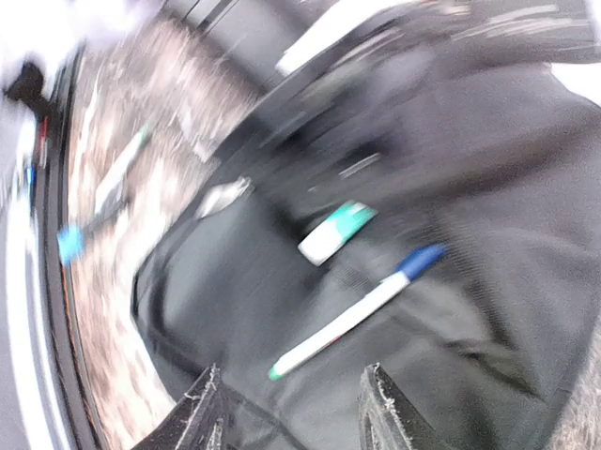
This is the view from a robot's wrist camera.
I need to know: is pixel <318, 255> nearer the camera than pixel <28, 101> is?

Yes.

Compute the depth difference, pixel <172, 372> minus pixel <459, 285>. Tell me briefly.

3.2 centimeters farther.

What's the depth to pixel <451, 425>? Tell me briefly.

Its depth is about 13.3 centimeters.

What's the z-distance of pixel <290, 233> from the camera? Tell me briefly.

I'd say 21.0 centimeters.

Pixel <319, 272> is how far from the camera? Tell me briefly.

I'd estimate 21.2 centimeters.

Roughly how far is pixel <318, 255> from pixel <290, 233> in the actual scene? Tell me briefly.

I'd say 2.3 centimeters.

